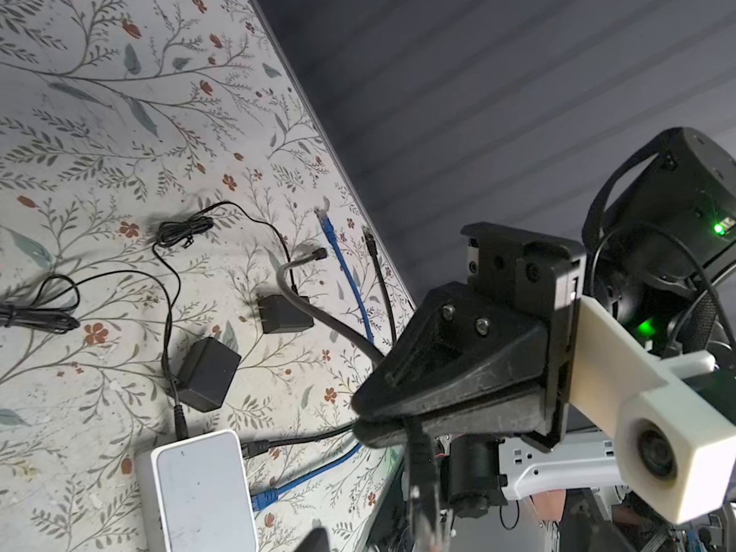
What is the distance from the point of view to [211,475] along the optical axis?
361 millimetres

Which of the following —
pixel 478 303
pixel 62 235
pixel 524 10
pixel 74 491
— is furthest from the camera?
pixel 524 10

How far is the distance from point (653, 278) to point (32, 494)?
38.9 cm

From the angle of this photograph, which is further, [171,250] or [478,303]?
[171,250]

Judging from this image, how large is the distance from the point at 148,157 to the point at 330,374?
0.274m

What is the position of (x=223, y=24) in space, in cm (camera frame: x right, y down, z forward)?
(-16.7, -28.7, 59.5)

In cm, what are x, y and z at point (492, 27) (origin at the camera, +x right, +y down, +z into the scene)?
(17.9, -32.6, 59.4)

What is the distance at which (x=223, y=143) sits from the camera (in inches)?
20.76

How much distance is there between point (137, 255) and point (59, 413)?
5.13 inches

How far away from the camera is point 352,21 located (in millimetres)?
684

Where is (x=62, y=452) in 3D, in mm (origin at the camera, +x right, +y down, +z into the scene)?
(-196, 111, 322)

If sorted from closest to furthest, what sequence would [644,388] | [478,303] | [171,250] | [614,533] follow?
[614,533], [644,388], [478,303], [171,250]

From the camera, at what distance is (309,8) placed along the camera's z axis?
0.708m

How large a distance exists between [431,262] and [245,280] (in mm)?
376

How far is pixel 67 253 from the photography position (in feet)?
1.214

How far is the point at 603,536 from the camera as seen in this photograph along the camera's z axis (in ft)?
0.238

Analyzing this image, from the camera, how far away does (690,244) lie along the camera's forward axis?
0.180 m

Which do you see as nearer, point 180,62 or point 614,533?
point 614,533

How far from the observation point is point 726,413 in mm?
107

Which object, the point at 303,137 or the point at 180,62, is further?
the point at 303,137

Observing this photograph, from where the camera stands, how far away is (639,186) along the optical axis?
0.198 metres

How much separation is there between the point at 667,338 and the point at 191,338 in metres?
0.384

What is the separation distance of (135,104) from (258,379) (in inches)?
10.45
